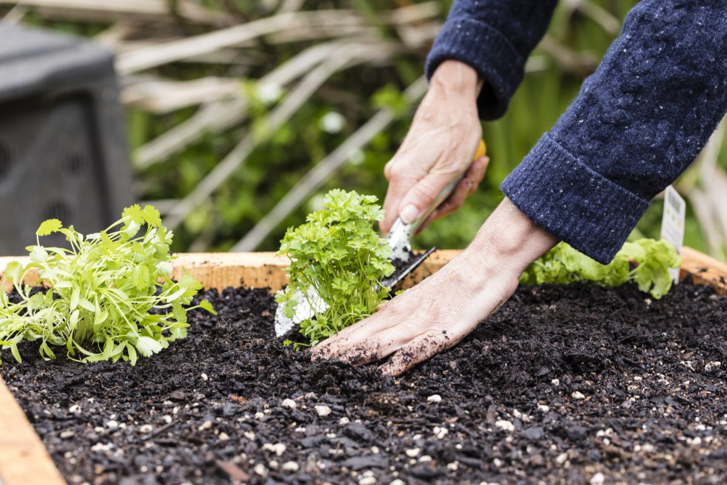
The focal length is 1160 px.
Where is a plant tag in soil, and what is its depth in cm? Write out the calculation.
Location: (673, 222)
Edge pixels: (672, 187), (675, 282)
Size in pixels = √((675 − 672)² + (282 − 187)²) = 95 px
Real size ≈ 9.9 cm
Depth = focal length × real size ÷ size in pixels = 1160 × 9.9 ÷ 95 = 120.9 cm
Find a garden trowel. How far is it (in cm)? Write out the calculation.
Location: (397, 257)
Edge pixels: (277, 336), (486, 153)
Size in pixels = √((486 − 277)² + (336 − 153)²) = 278 px
Real size ≈ 27.1 cm
Depth = focal length × real size ÷ size in pixels = 1160 × 27.1 ÷ 278 = 113.1 cm
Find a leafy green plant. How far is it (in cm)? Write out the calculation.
Location: (337, 263)
Edge pixels: (313, 345), (354, 192)
Size in pixels = √((354 − 313)² + (345 − 192)²) = 158 px
Real size ≈ 13.8 cm
Depth = focal length × real size ÷ size in pixels = 1160 × 13.8 ÷ 158 = 101.3 cm
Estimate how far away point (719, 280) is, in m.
1.21
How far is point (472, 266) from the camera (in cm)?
99.1
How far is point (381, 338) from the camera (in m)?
0.99
